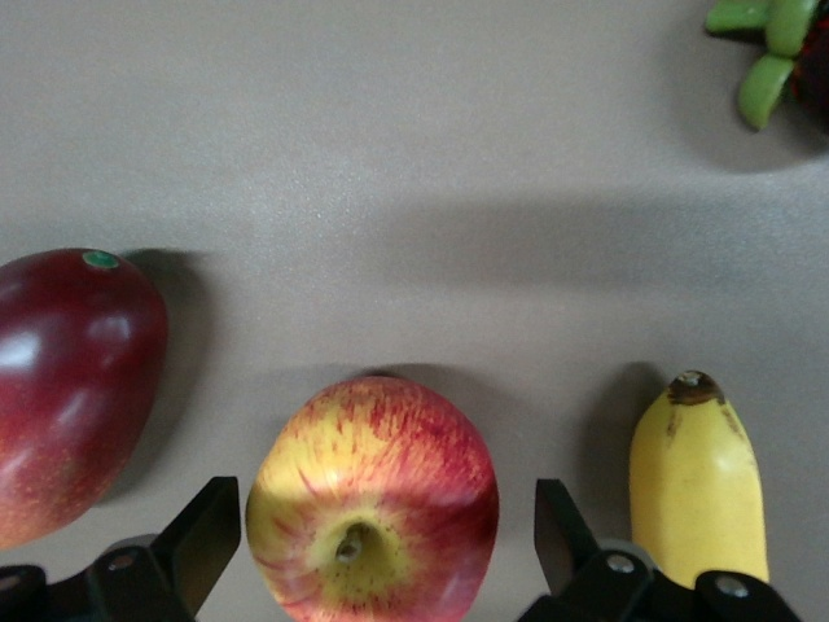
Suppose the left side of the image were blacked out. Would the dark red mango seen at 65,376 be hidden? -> yes
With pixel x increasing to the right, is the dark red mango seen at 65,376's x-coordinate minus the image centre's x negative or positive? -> negative
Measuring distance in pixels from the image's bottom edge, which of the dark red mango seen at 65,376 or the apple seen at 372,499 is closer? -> the apple
